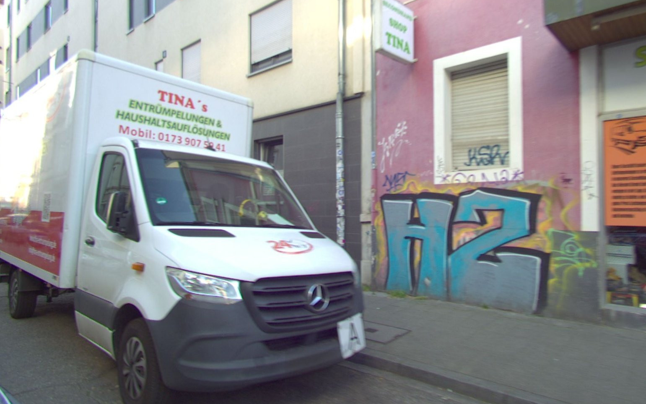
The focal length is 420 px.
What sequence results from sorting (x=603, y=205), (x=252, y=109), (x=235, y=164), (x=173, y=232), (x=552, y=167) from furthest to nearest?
(x=252, y=109) > (x=552, y=167) > (x=603, y=205) > (x=235, y=164) > (x=173, y=232)

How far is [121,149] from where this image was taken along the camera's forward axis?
154 inches

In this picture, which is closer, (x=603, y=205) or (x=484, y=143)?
(x=603, y=205)

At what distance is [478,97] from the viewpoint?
19.7 ft

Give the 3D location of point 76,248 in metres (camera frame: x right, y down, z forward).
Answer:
(-2.45, 0.45, 4.31)

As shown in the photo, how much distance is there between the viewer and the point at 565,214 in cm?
494

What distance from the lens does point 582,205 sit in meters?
4.80

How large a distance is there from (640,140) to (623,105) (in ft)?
1.38

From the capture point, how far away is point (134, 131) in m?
4.67

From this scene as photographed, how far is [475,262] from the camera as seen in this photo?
5.70 meters

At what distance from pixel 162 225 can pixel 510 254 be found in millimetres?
4257

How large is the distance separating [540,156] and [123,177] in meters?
4.70

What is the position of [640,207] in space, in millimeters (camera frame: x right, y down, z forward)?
(3507, 65, 4464)

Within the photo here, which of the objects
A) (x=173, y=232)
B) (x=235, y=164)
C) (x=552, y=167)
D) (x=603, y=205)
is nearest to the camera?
(x=173, y=232)

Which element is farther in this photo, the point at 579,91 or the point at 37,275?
the point at 37,275

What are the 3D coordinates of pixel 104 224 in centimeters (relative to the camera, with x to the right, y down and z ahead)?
(-196, 19, 387)

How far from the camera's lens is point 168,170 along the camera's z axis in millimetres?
4814

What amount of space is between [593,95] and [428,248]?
2.86 metres

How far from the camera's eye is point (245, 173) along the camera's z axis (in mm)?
4357

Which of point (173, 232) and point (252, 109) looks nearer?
point (173, 232)

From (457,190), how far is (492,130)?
96cm

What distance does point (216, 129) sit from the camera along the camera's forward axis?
5.37 metres

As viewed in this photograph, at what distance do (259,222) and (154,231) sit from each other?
37.0 inches
